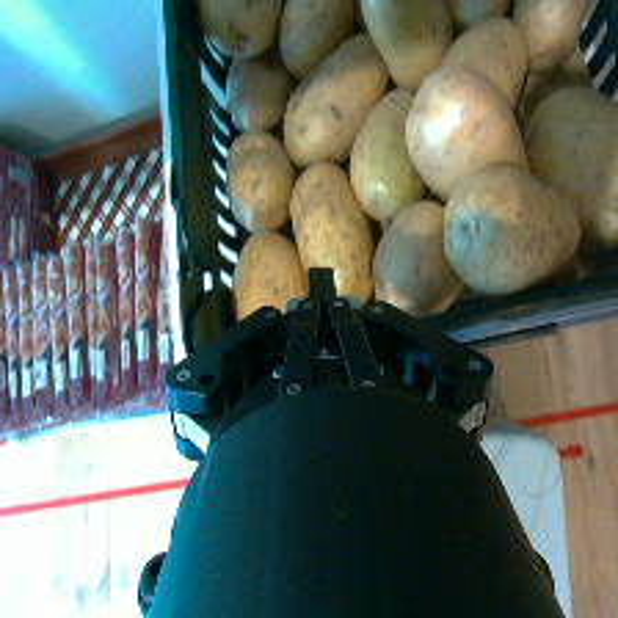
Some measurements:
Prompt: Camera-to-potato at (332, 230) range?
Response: 31.6 centimeters

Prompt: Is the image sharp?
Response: No, it looks somewhat soft and low in resolution.

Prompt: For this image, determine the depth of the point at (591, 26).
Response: 31.2 centimeters

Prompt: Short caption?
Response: A robot gripper reaches toward a dark crate of produce, with a row of reddish packages off to the left.

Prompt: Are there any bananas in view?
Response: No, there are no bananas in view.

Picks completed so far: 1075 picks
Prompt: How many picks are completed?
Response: 1075 picks

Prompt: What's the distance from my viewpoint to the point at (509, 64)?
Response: 29.8 centimeters

